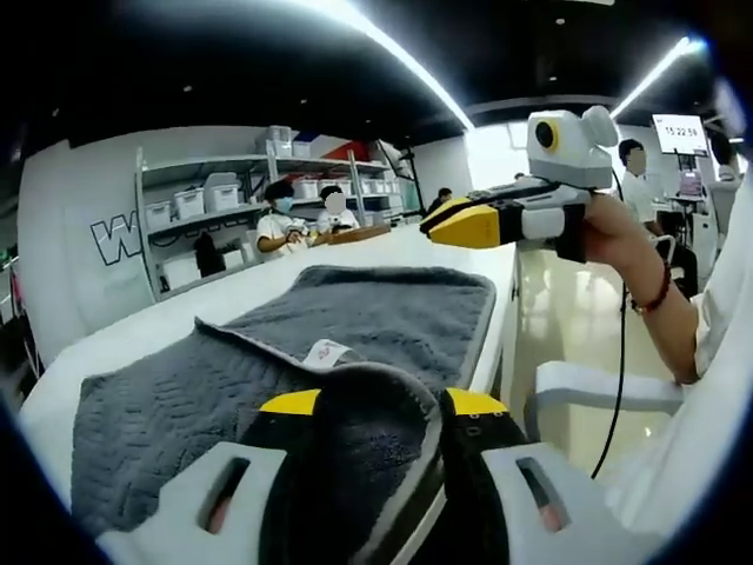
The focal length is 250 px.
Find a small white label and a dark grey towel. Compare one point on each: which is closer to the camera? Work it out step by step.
Small white label: pixel (322, 356), depth: about 15.0 cm
Dark grey towel: pixel (412, 324), depth: about 21.9 cm
Compare the depths: 15.0 < 21.9
Closer: small white label
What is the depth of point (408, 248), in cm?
67.8
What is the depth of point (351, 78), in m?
2.365
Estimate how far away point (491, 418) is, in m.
0.077
